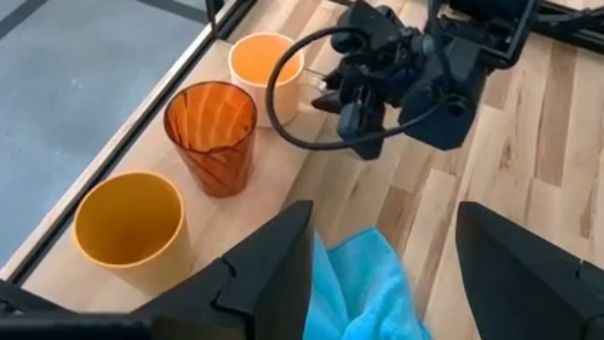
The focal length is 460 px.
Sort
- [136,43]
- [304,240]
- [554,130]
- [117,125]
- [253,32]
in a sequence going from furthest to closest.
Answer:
1. [136,43]
2. [117,125]
3. [253,32]
4. [554,130]
5. [304,240]

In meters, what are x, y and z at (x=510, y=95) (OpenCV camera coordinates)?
(0.331, -0.118, 0.696)

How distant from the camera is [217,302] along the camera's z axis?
0.211 feet

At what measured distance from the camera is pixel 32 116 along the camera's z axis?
1721 mm

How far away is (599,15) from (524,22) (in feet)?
1.58

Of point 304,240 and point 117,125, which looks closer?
point 304,240

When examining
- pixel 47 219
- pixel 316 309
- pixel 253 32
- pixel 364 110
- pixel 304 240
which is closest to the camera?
pixel 304 240

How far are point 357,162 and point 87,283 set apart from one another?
343 millimetres

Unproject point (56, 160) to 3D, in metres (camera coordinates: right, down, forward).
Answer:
(-0.811, -0.034, 1.627)

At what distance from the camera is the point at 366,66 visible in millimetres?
439

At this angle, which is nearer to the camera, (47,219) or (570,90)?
(47,219)

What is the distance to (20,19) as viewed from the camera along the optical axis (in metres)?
1.99

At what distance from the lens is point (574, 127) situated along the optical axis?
664 millimetres

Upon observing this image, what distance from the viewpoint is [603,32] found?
75.9 cm

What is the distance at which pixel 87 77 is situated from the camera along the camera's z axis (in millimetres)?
1822

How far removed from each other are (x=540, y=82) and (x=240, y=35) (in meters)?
0.49

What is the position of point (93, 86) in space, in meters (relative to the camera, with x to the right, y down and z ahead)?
(-0.773, -0.315, 1.800)

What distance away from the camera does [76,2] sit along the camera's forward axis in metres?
2.05

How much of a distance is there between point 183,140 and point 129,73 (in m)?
1.49

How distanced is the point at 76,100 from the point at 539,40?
5.204 ft

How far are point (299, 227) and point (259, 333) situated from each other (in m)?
0.03

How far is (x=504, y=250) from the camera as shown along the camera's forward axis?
78 mm
